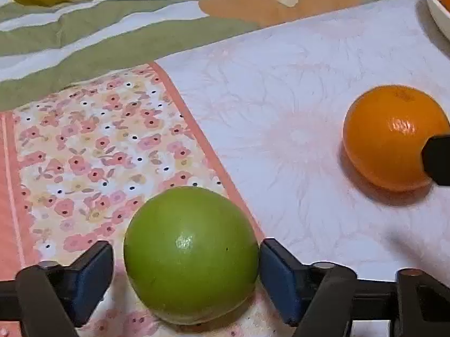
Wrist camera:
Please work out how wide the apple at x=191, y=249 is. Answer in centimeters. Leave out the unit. 4.7
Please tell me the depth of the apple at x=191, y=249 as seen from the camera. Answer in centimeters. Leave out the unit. 12.8
